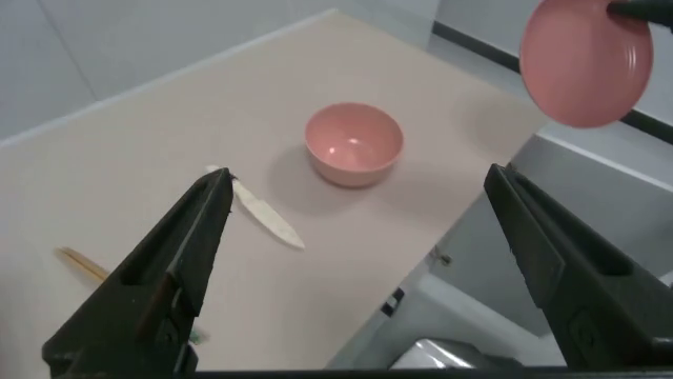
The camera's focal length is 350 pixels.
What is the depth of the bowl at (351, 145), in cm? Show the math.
Real size ~ 14.1 cm
Edge pixels: (307, 145), (402, 145)
Size in pixels = 402 - 307 = 95 px
Depth = focal length * real size / size in pixels = 350 * 14.1 / 95 = 51.9 cm
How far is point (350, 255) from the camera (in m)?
0.46
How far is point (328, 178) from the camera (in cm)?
50.2
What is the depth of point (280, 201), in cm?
50.9
